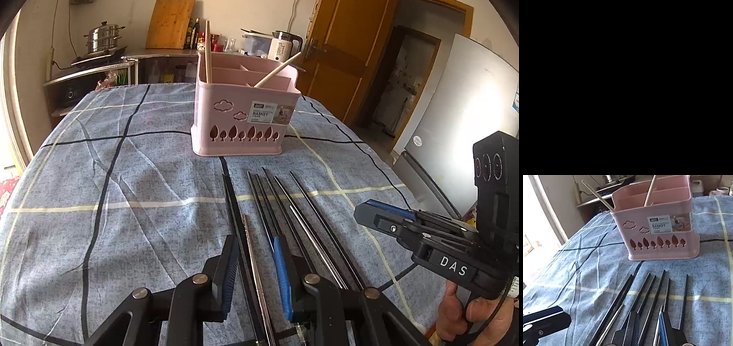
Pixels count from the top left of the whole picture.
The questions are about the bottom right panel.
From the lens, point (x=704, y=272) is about 0.235 m away.
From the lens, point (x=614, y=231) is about 0.479 m away.
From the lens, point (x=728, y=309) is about 0.167 m away.
